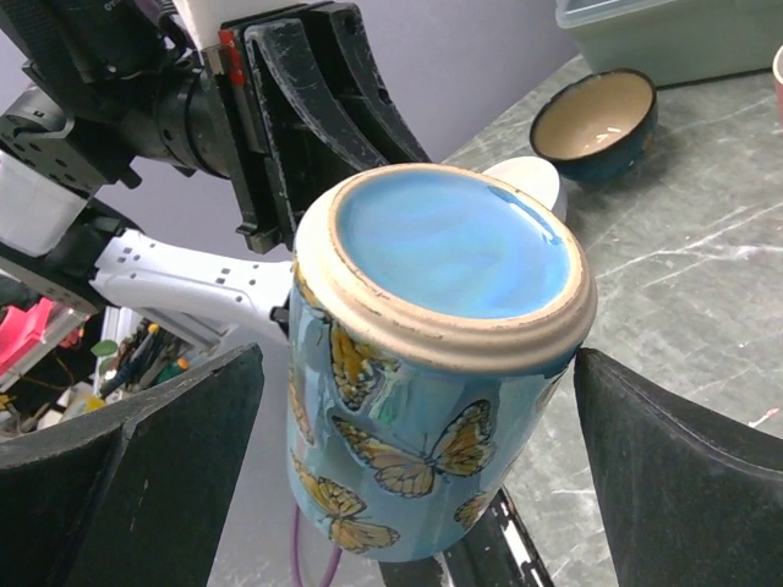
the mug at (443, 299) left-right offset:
0.7 cm right
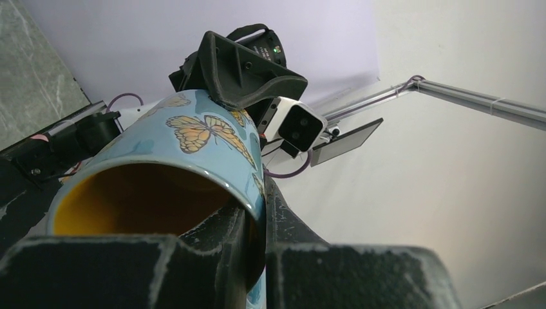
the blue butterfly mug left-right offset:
1.8 cm left
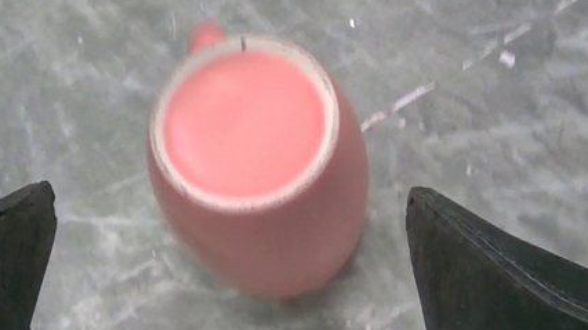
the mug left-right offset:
0.8 cm right
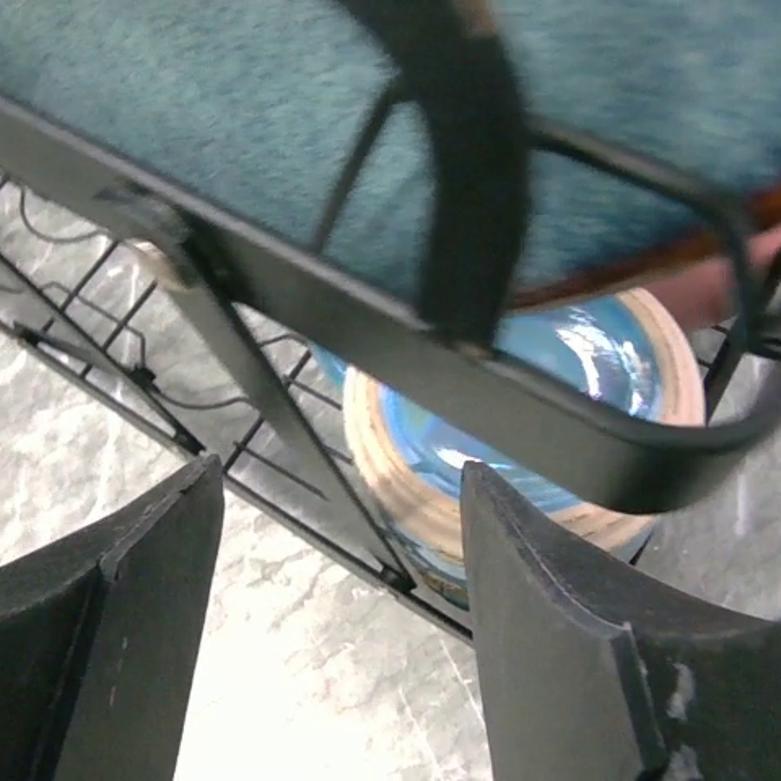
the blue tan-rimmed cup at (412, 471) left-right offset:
1.6 cm right
